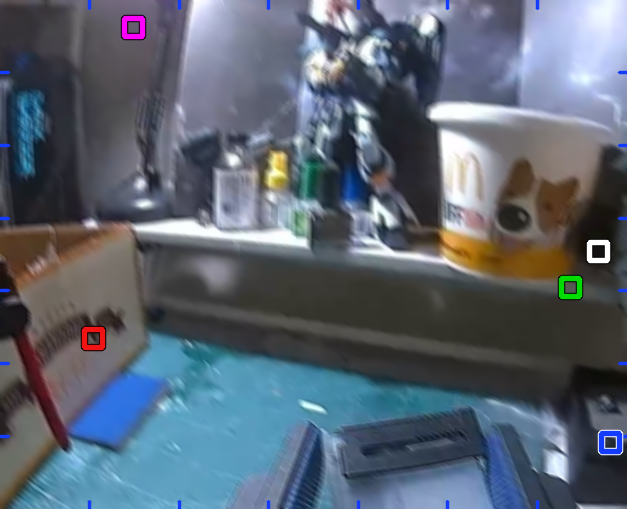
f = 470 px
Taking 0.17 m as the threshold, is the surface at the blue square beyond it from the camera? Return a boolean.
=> true
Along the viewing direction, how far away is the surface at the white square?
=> 0.411 m
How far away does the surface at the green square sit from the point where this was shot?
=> 0.384 m
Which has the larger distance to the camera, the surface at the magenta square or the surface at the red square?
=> the surface at the magenta square
